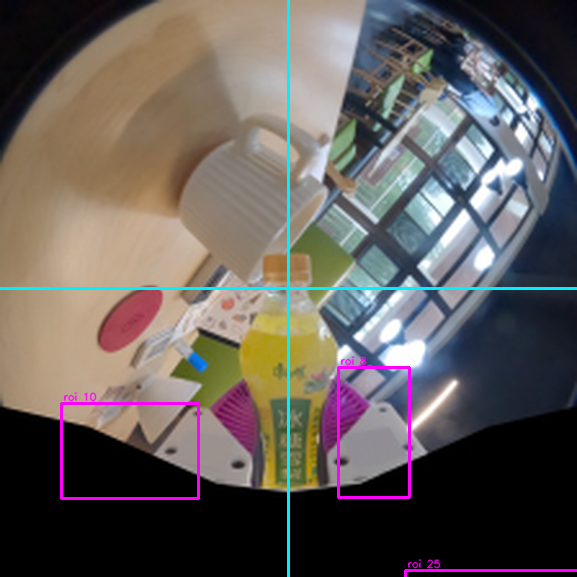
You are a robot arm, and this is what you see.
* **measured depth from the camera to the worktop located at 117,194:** 92 mm
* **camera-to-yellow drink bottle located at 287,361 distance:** 95 mm
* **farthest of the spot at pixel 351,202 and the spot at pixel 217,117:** The spot at pixel 351,202
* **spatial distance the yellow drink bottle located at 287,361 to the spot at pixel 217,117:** 159 mm
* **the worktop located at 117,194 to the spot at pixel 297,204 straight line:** 113 mm
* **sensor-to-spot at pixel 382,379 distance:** 3148 mm
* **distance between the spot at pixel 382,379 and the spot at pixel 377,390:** 186 mm
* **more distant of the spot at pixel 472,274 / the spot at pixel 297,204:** The spot at pixel 472,274
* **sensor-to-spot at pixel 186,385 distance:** 408 mm
